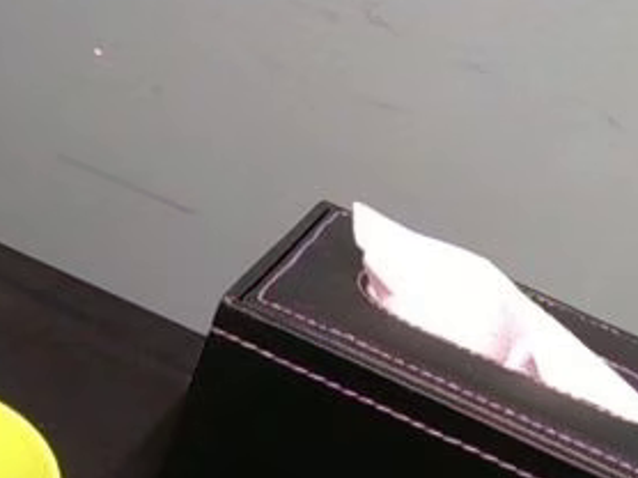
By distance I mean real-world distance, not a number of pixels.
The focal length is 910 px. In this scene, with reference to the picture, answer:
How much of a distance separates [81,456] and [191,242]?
391 millimetres

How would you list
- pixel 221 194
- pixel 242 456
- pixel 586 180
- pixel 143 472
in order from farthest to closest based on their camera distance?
pixel 221 194
pixel 586 180
pixel 143 472
pixel 242 456

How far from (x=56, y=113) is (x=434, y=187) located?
0.296 metres

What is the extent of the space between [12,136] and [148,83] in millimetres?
128

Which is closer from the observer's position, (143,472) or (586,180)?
(143,472)

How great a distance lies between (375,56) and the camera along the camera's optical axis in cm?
63.7

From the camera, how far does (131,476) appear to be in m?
0.323

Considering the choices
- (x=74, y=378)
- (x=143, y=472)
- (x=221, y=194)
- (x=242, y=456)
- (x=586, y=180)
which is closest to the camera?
(x=242, y=456)

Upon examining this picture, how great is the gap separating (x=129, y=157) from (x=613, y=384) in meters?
0.475

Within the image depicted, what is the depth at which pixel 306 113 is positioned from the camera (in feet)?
2.159

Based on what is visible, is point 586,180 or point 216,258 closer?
point 586,180

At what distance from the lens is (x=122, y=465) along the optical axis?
32.7 cm

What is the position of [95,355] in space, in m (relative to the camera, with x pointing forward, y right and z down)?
(0.388, -0.099, 0.051)

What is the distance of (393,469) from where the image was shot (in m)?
0.267

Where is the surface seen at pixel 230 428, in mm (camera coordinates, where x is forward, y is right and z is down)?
(276, -28, 59)

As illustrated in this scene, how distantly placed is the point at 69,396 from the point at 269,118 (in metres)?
0.350

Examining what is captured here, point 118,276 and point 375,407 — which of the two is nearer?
point 375,407

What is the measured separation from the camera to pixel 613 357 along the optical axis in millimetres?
338

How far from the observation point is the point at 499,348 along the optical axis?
300 millimetres

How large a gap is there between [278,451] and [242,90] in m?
0.427

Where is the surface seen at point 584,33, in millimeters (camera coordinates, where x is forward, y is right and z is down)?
(604, 163, -126)

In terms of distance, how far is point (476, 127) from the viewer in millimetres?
634

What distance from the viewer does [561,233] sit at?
2.102 ft
